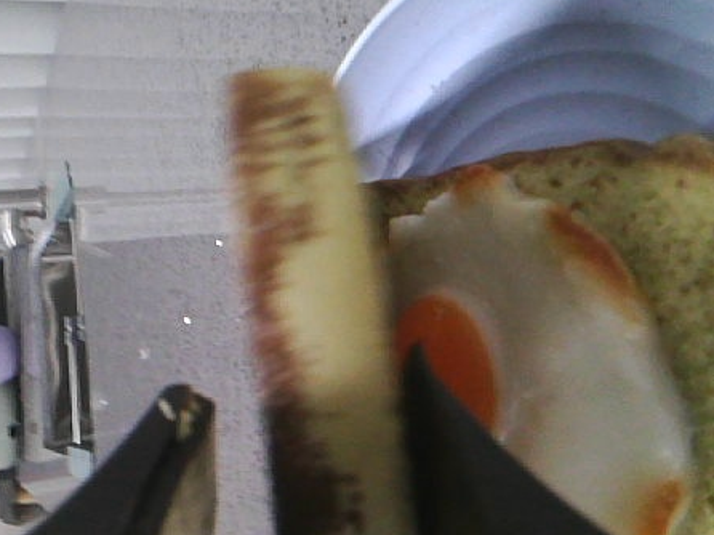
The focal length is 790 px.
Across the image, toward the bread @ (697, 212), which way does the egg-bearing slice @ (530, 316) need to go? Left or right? right
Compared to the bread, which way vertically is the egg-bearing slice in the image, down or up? down
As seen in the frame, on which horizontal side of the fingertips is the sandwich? right
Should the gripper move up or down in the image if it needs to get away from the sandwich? down
